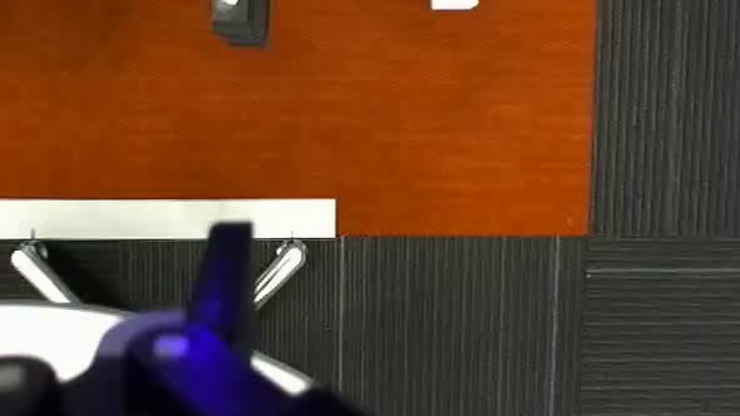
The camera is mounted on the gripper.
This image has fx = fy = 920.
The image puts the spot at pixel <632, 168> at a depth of 1266 millimeters.
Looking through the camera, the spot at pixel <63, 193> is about 1123 millimeters away.
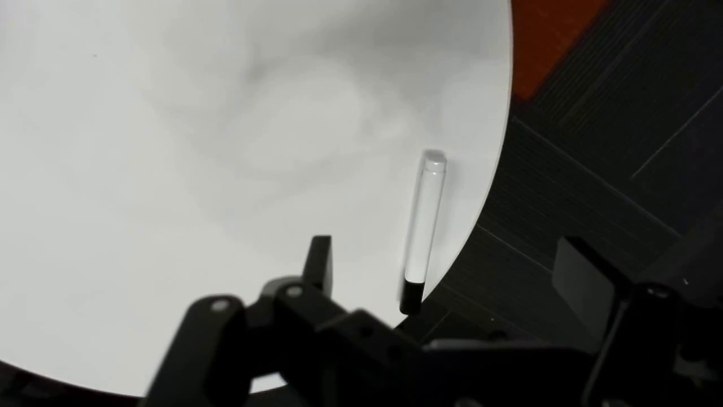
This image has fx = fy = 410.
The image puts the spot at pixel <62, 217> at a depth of 350 millimeters.
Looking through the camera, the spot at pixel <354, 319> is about 95 millimeters away.
